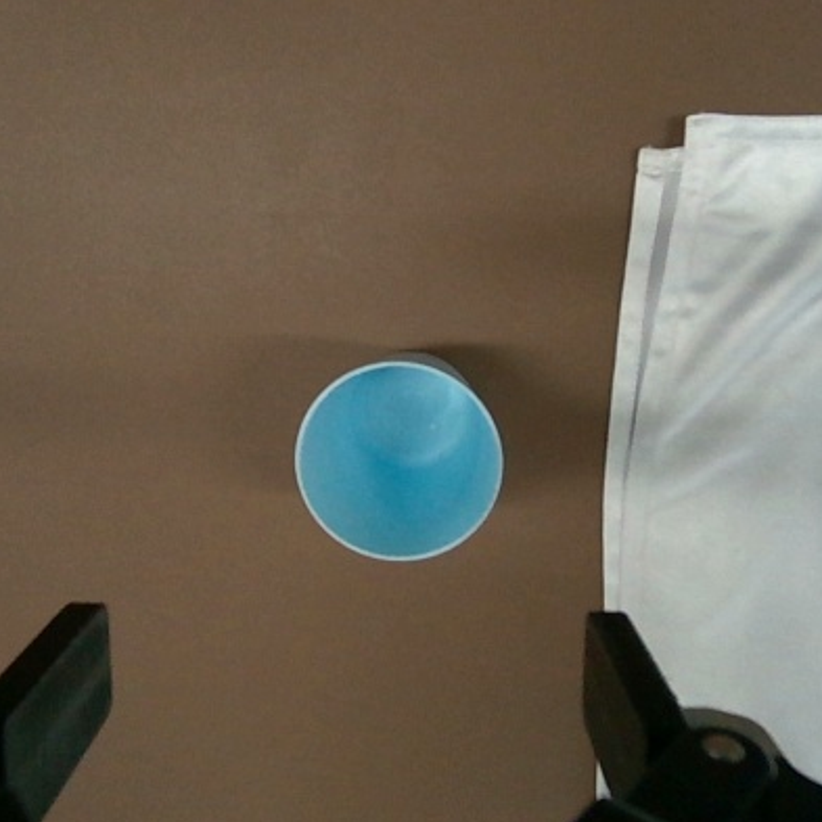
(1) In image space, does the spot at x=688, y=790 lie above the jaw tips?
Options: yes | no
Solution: no
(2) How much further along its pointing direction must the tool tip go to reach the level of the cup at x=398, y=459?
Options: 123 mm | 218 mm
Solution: 218 mm
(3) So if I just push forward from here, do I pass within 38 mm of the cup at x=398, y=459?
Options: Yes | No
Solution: Yes
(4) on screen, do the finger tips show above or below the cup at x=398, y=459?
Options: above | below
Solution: below
